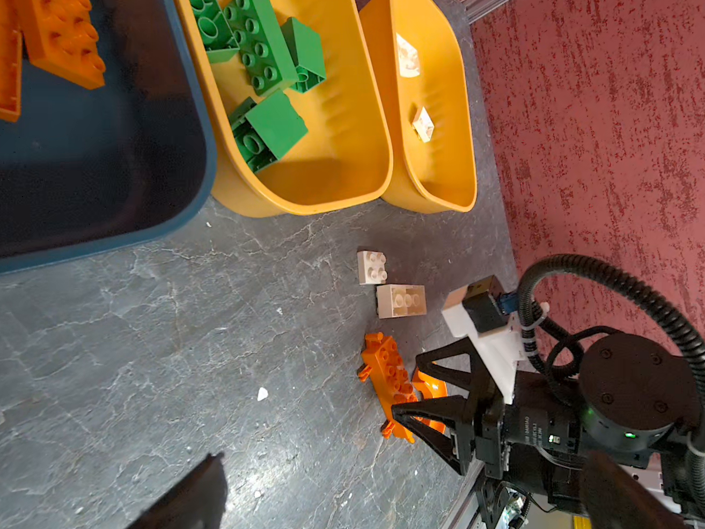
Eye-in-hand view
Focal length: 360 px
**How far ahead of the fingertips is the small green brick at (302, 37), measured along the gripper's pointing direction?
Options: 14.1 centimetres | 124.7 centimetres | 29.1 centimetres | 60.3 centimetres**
29.1 centimetres

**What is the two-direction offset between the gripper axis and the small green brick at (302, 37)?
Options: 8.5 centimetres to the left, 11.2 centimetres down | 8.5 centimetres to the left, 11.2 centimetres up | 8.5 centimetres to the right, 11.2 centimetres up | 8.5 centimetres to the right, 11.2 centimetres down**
8.5 centimetres to the left, 11.2 centimetres up

